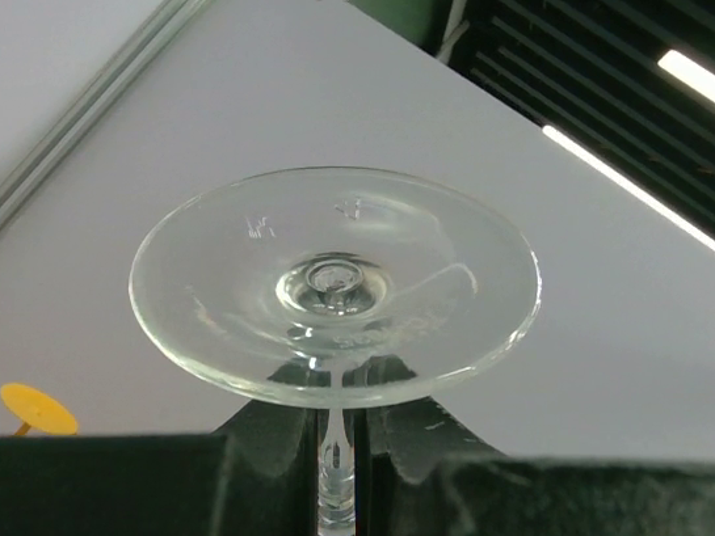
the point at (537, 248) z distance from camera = 69.0 cm
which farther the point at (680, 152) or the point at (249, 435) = the point at (680, 152)
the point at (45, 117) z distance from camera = 70.9 cm
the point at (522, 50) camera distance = 236.0 cm
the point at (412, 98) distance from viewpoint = 72.9 cm
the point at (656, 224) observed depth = 68.9 cm
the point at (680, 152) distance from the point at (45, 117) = 239.6 cm
